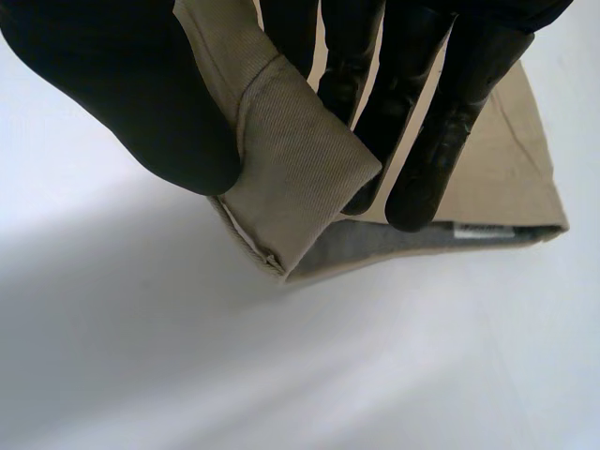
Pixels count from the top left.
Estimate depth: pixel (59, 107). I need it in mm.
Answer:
257 millimeters.
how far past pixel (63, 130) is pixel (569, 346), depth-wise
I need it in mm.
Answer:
92 millimeters.
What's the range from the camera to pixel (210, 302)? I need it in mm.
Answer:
264 millimeters.
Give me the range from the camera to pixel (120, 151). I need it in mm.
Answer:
264 millimeters.
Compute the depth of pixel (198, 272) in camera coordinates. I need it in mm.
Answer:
265 millimeters.
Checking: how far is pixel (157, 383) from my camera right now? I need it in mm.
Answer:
247 millimeters.
